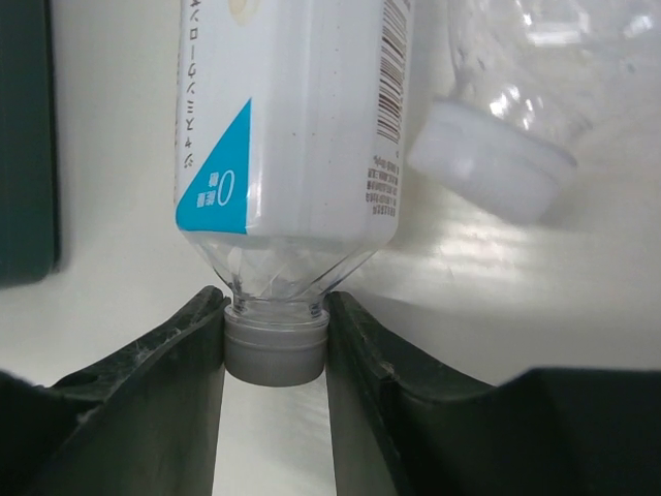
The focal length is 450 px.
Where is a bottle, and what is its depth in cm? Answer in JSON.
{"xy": [291, 76], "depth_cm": 9.7}
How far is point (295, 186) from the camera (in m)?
0.099
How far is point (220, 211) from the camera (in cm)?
10.2
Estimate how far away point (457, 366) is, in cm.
13.0
